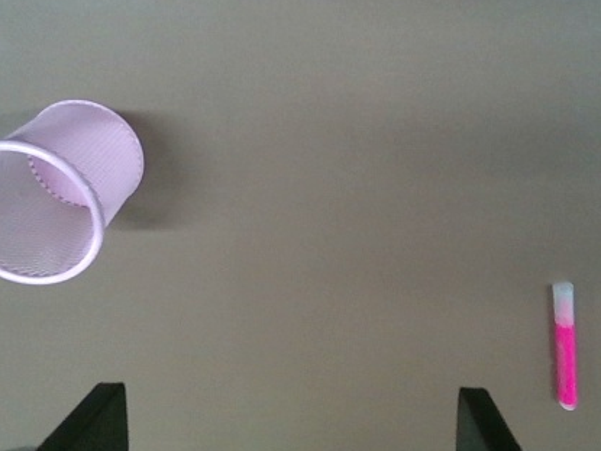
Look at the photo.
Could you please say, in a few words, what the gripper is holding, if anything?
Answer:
Nothing at all
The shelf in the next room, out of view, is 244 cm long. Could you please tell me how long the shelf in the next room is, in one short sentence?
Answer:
The shelf in the next room is 244 cm long.
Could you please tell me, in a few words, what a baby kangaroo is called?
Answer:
A joey
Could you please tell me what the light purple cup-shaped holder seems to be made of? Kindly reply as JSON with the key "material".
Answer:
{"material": "metal mesh"}
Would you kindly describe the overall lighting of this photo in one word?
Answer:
Dim
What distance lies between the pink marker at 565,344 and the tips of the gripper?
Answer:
0.377 meters
